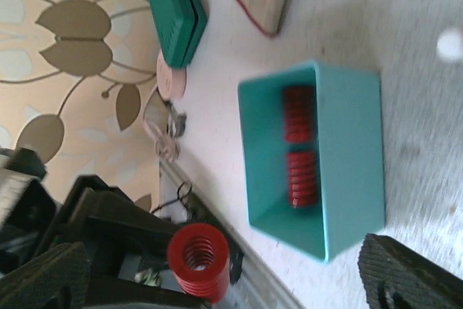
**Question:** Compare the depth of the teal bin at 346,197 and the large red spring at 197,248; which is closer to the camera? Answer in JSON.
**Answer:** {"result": "large red spring"}

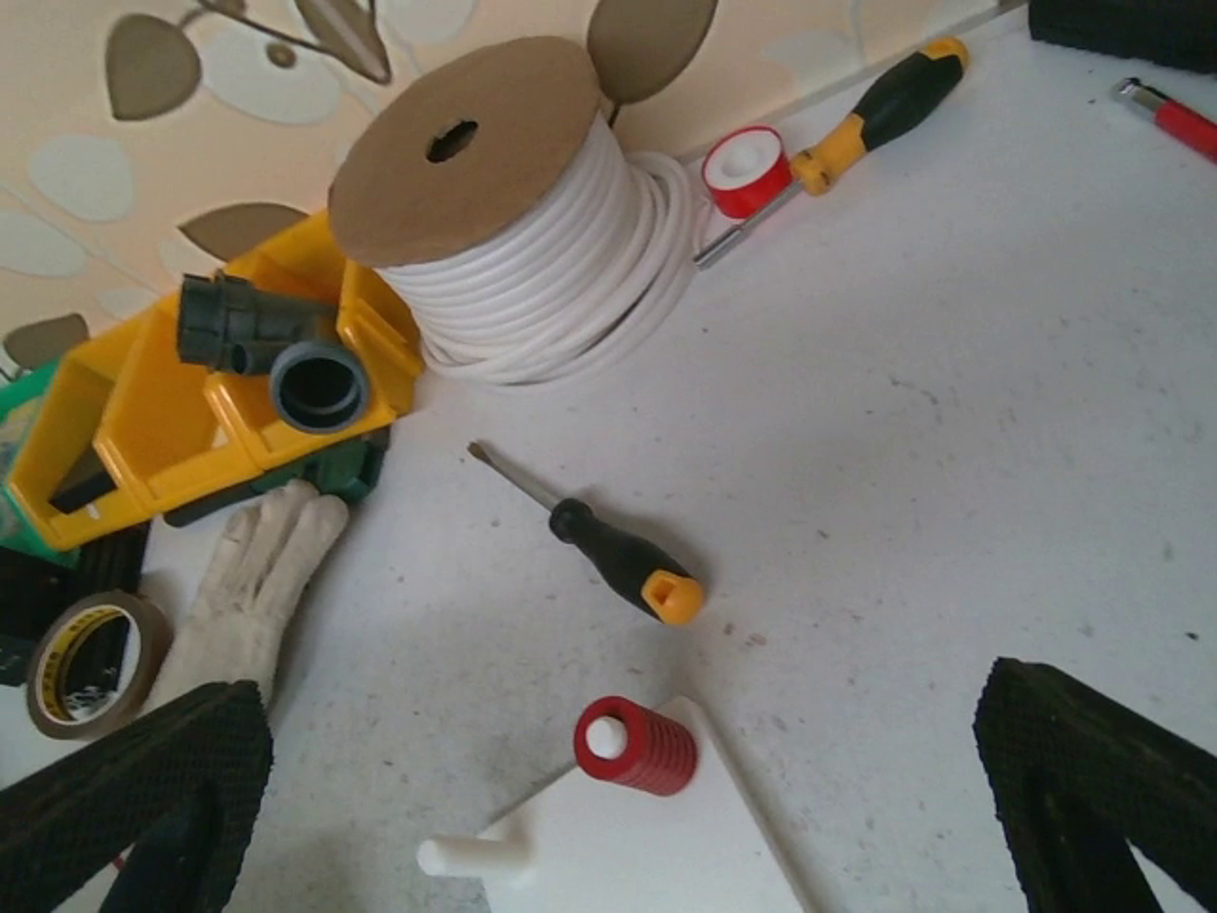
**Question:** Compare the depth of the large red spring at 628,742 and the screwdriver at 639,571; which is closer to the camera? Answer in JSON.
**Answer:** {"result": "large red spring"}

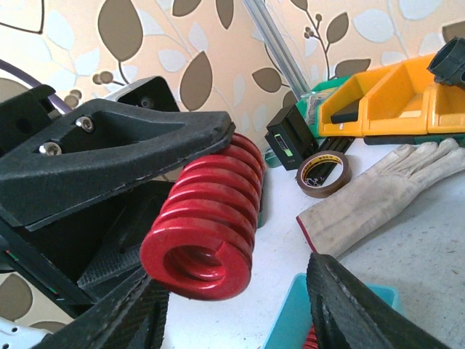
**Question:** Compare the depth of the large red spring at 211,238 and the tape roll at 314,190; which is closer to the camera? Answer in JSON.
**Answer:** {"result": "large red spring"}

